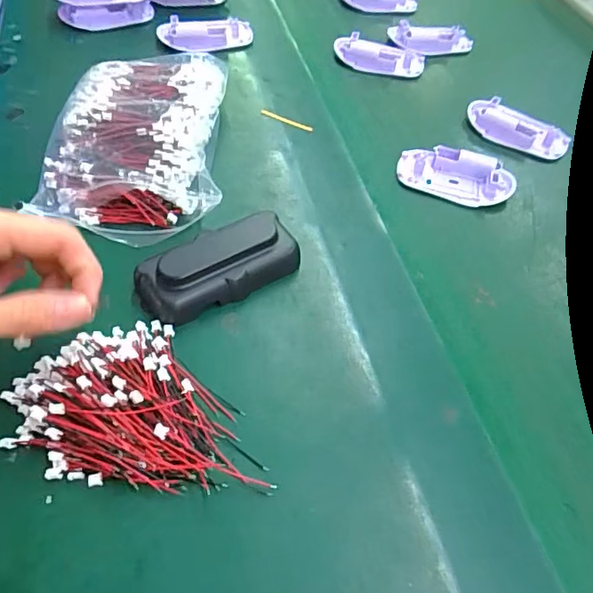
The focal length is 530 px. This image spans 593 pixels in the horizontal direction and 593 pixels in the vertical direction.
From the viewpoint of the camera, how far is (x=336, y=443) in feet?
0.96

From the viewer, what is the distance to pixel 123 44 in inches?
21.64

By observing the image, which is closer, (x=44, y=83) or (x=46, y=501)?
(x=46, y=501)

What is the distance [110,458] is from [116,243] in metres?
0.16

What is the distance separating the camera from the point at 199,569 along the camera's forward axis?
25.1 cm

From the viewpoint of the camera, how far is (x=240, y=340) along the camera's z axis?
0.33 metres

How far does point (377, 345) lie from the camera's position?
1.088ft

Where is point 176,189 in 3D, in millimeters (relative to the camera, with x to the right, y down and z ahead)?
(-89, -79, 390)

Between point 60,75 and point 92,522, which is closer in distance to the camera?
point 92,522

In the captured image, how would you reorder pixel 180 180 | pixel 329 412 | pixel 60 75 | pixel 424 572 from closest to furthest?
pixel 424 572 → pixel 329 412 → pixel 180 180 → pixel 60 75

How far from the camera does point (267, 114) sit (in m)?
0.48

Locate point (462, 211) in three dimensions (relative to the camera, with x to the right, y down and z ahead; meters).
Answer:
(0.135, -0.069, 0.426)

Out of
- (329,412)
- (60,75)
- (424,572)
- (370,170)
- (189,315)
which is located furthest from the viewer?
(60,75)

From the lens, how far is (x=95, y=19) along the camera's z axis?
551 millimetres

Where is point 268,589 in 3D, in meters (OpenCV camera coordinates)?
(-0.013, 0.138, 0.248)

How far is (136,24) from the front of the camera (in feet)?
1.83

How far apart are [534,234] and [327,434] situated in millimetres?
241

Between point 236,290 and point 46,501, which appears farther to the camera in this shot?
point 236,290

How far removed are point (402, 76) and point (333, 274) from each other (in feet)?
0.94

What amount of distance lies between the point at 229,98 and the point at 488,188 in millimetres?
241

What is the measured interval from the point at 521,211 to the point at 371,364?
0.20m

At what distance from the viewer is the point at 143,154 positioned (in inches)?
15.37

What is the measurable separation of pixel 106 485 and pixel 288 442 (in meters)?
0.10
